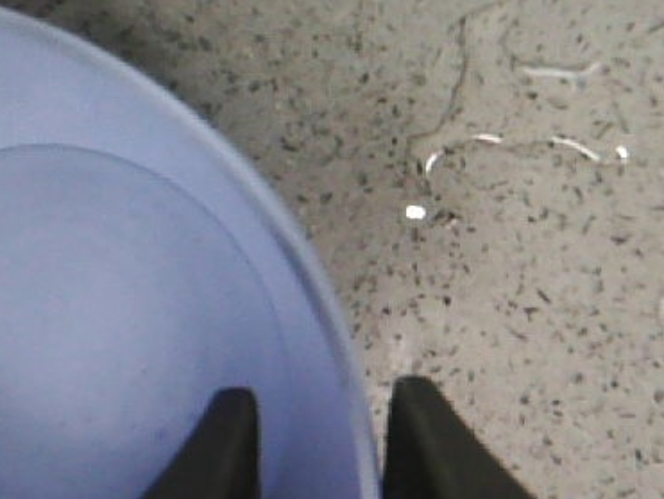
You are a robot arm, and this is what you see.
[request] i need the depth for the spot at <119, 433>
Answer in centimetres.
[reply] 19 cm
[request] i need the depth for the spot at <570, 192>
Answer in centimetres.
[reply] 19 cm
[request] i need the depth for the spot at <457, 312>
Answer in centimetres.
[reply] 19 cm
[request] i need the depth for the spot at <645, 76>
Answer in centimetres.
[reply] 18 cm
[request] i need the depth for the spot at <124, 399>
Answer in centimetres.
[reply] 19 cm
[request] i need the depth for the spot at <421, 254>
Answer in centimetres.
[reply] 19 cm
